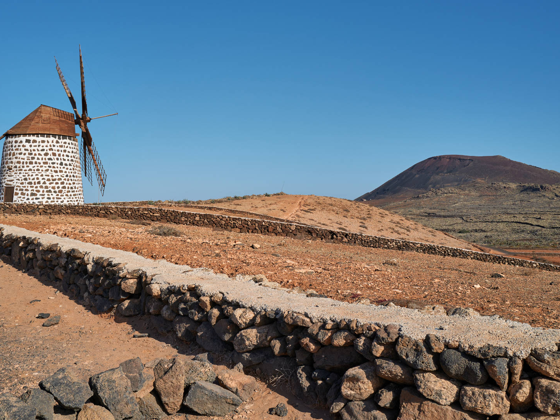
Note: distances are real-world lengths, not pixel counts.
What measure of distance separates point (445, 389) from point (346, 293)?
12.3 feet

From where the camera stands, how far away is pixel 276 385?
4.85 metres

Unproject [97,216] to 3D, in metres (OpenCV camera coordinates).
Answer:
(-9.70, 0.33, 24.11)

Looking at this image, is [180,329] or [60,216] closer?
[180,329]

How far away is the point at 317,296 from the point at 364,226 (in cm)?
2591

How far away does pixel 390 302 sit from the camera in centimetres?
606

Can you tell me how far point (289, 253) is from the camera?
13.0 m

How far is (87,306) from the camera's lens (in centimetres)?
803

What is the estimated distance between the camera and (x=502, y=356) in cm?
371

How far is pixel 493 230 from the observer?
5684cm

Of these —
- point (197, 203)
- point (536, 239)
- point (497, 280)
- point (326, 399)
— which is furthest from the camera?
point (536, 239)

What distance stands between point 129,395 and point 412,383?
258 centimetres

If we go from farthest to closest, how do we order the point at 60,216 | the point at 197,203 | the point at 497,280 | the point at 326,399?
the point at 197,203 → the point at 60,216 → the point at 497,280 → the point at 326,399

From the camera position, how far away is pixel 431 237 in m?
33.7

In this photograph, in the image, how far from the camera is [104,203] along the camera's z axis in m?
29.8

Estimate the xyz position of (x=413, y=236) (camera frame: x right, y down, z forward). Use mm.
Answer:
(9405, 1851, 32000)

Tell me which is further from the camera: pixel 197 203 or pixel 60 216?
pixel 197 203

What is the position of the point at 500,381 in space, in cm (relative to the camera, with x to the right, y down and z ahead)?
(177, 137, 365)

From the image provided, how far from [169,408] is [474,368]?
2811 millimetres

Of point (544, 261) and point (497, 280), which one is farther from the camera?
point (544, 261)

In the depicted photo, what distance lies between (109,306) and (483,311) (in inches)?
234

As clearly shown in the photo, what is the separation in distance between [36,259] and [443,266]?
11.9 metres

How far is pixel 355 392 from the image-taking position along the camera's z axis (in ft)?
13.7
